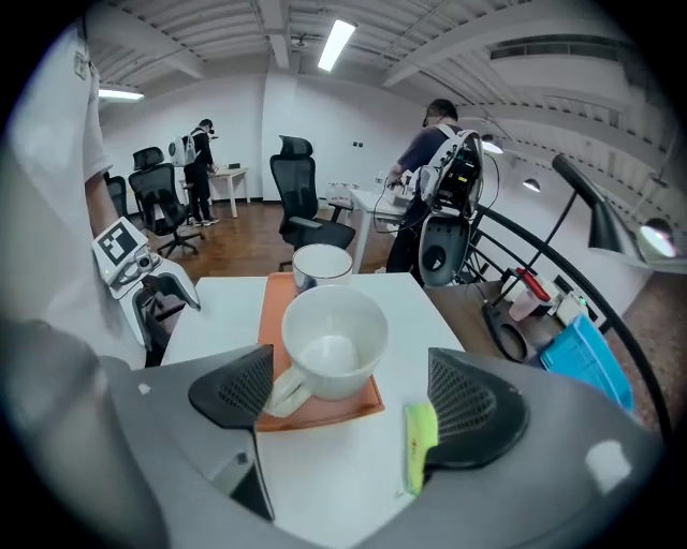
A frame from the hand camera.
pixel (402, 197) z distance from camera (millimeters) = 1213
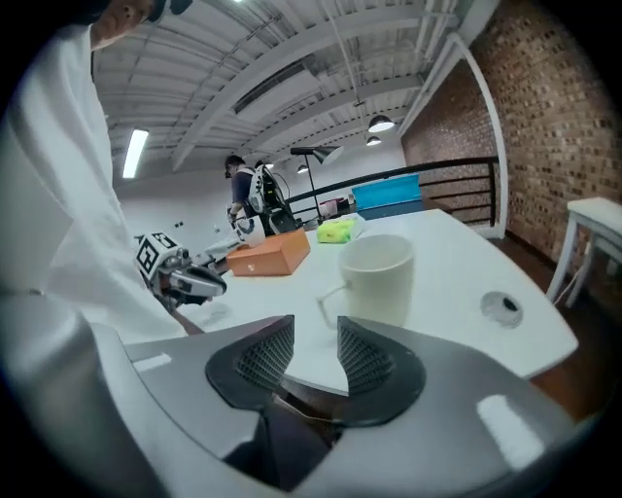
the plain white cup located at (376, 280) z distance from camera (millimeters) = 125
